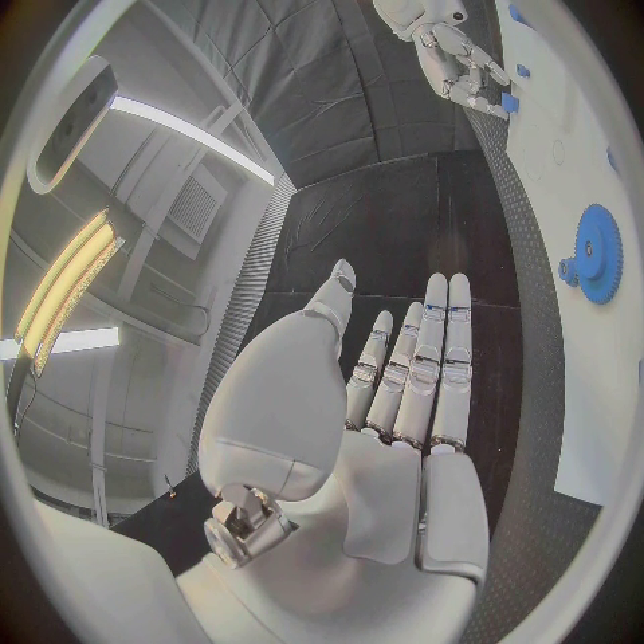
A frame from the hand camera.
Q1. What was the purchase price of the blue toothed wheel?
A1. The price of the blue toothed wheel cannot be determined from the photograph.

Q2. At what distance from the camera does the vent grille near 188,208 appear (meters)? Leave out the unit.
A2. 1.57

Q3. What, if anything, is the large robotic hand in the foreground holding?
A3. Nothing; it is empty.

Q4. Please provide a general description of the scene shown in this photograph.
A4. The wide-angle view shows a pale robotic hand with its fingers extended in front of dark sheeting, with a second robotic hand near the top. On the right is a white surface bearing blue parts, including a toothed wheel. On the left, a ceiling with bright light fixtures and a vent is visible.

